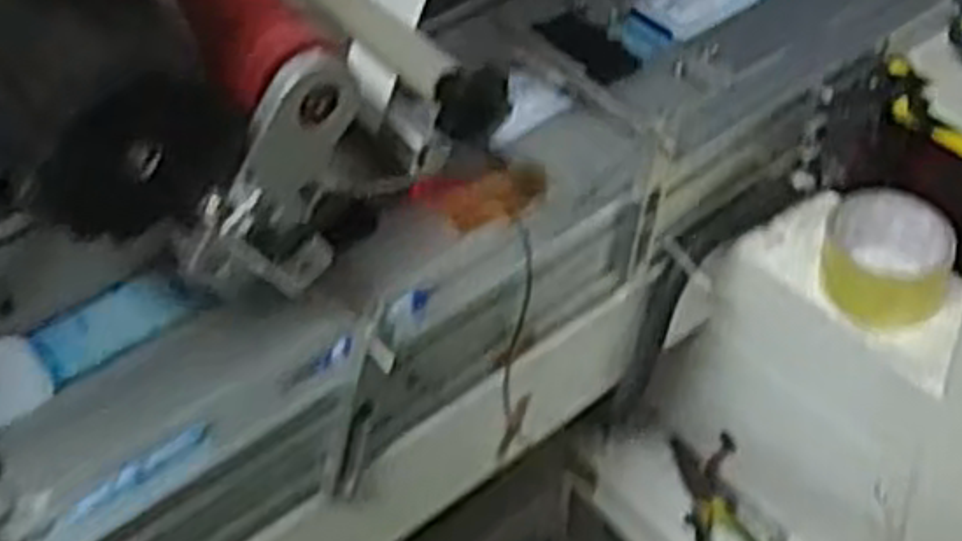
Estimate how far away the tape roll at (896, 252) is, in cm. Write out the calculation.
Opposite edges: (885, 188), (885, 332)
True size ≈ 10.2 cm
Size in the image = 332 - 188 = 144 px
Focal length ≈ 1210 px
Distance = focal length × true size / size in the image = 1210 × 10.2 / 144 = 85.7 cm
